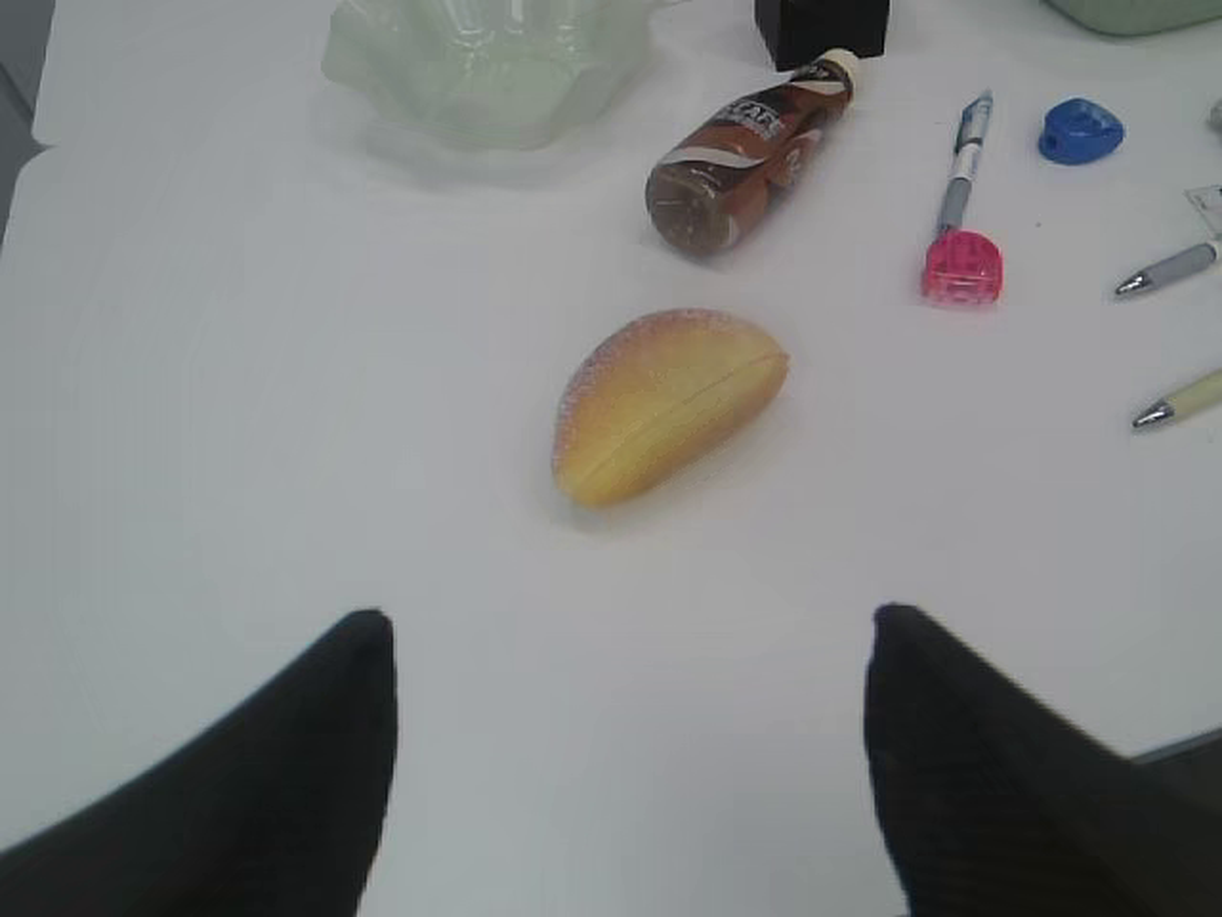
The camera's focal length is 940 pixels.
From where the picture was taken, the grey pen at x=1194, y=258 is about 47.0 centimeters away.
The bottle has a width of 5.4 centimeters.
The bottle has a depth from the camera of 47.3 centimeters.
